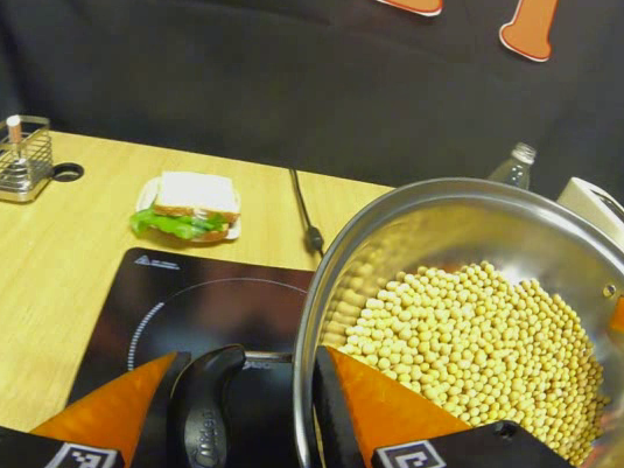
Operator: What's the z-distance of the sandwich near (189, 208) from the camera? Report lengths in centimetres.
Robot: 42.0 cm.
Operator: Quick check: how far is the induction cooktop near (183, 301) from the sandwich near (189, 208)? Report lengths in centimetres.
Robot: 16.0 cm.
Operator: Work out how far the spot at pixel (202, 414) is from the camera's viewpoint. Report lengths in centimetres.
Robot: 9.9 cm.
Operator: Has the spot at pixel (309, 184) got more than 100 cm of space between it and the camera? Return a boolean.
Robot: False
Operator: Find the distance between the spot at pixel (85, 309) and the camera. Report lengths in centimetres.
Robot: 29.9 cm.
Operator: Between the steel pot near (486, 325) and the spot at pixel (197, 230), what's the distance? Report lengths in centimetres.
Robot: 32.3 cm.
